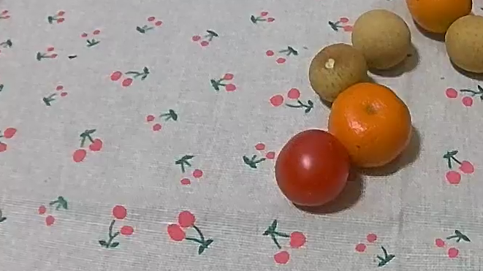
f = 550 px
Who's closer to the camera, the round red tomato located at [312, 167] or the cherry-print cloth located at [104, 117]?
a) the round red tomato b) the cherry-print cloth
a
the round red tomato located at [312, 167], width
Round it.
3 cm
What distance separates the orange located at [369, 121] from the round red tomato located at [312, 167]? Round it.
3 cm
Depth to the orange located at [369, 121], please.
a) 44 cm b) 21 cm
b
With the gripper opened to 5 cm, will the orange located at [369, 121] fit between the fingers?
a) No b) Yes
b
